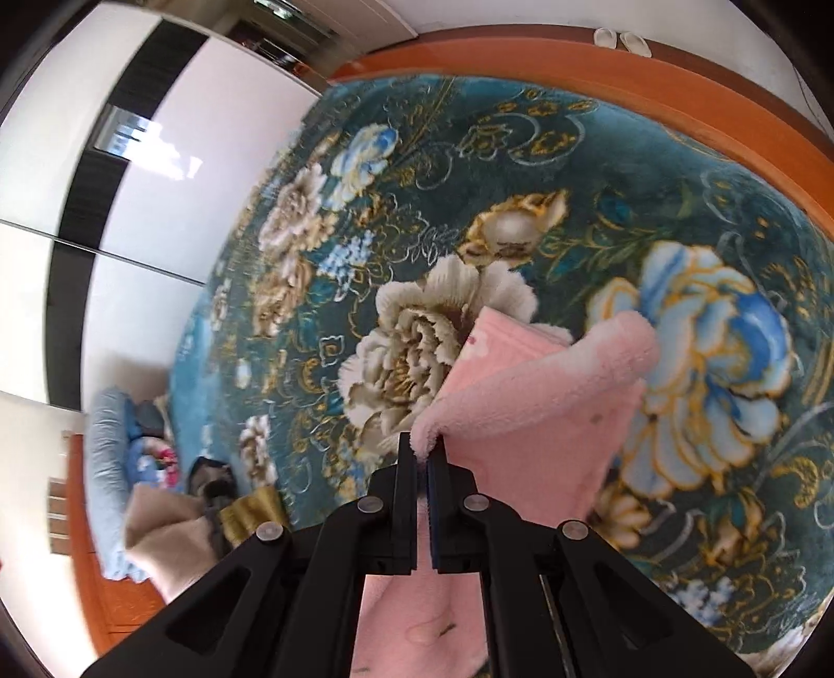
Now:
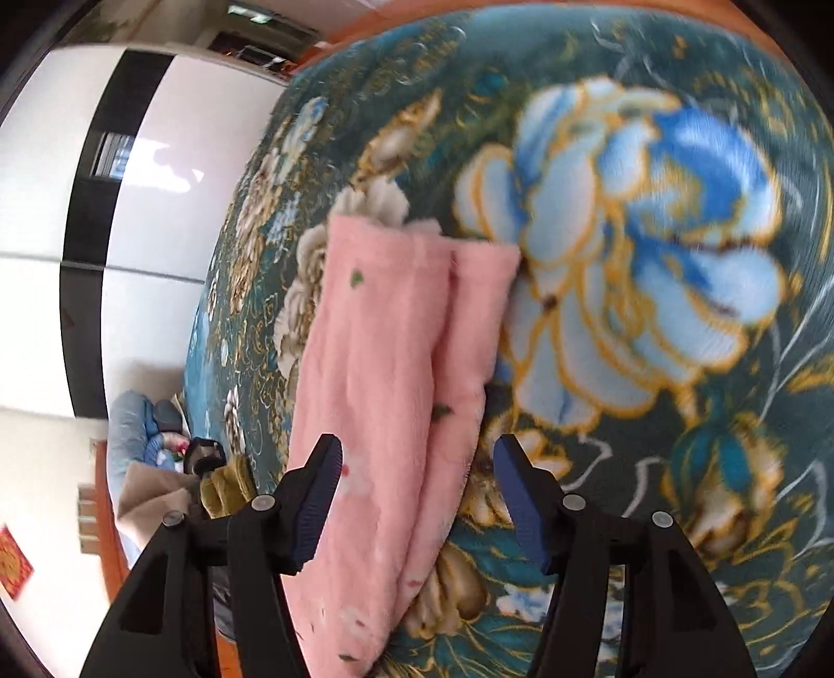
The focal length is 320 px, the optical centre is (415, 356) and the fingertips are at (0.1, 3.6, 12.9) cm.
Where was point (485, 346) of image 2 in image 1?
[615, 445]
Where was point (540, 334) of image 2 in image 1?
[644, 437]
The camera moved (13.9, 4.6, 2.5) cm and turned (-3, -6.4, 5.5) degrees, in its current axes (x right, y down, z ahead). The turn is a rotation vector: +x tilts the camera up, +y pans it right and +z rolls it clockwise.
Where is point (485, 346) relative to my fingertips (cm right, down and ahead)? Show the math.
In image 1: (615, 445)
Lens distortion: too large to triangulate
Depth by eye ≈ 16.4 cm
Right of the camera = (x − centre x) × depth ÷ focal length = (485 − 415) × 16.4 ÷ 320 = 3.6 cm
Down from the camera = (y − centre y) × depth ÷ focal length = (346 − 356) × 16.4 ÷ 320 = -0.5 cm
Offset = (right, down, depth) − fingertips = (3.6, -0.5, 16.4) − (0.1, 3.6, 12.9) = (3.5, -4.1, 3.5) cm
Between the fingers? no
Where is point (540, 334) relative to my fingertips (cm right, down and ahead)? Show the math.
In image 1: (644, 437)
Lens distortion: too large to triangulate
Depth by eye ≈ 15.0 cm
Right of the camera ≈ 6.2 cm
Down from the camera ≈ -1.1 cm
Offset = (right, down, depth) − fingertips = (6.2, -1.1, 15.0) − (0.1, 3.6, 12.9) = (6.1, -4.7, 2.1) cm
Between the fingers? no
